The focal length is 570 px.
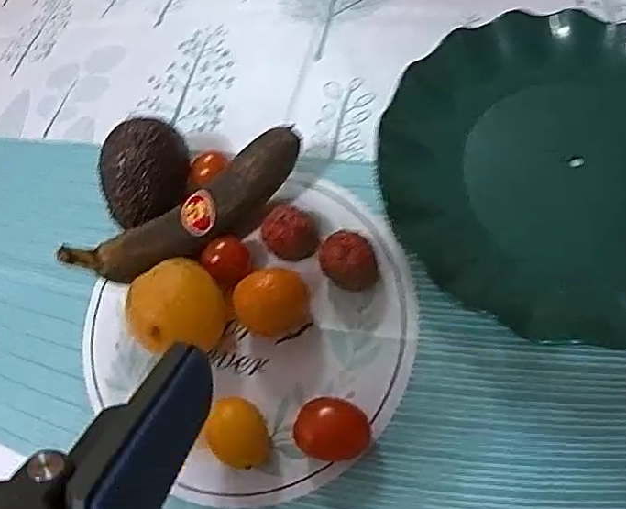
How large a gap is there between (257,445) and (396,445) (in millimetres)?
68

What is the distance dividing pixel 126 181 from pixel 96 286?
0.248 feet

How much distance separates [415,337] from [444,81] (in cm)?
16.3

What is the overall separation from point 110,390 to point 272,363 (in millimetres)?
103

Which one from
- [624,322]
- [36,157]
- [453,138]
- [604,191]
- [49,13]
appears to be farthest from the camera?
[49,13]

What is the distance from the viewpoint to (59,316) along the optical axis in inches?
13.48

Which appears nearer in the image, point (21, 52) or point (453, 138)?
point (453, 138)

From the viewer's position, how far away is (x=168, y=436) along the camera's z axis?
102 millimetres

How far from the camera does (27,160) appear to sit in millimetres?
416

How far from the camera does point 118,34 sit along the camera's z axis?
46.5cm

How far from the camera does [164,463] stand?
9.9 centimetres

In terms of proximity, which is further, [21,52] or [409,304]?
[21,52]

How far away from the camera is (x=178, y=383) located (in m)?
0.108

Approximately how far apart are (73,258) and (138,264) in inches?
1.49

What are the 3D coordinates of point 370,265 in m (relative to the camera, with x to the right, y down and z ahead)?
(0.030, 0.006, 0.291)

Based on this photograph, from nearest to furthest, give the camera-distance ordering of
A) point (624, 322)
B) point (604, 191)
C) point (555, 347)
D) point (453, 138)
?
point (624, 322), point (555, 347), point (604, 191), point (453, 138)

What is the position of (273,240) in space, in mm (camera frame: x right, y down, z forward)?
(-22, -7, 307)

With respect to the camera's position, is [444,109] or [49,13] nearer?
[444,109]

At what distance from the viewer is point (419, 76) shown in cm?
33.3

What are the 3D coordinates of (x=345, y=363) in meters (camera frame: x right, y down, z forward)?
(0.016, 0.057, 0.289)

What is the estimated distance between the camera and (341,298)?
0.306 m

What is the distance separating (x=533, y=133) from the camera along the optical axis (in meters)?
0.318

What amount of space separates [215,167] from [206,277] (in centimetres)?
8.1
